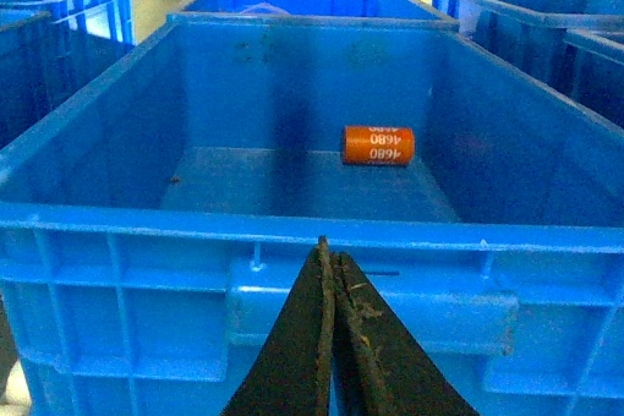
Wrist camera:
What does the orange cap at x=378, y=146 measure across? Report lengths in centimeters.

About 4.5 cm.

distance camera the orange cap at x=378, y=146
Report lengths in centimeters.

Estimated at 55.6 cm.

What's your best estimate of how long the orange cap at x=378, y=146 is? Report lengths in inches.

3.2 in, roughly.

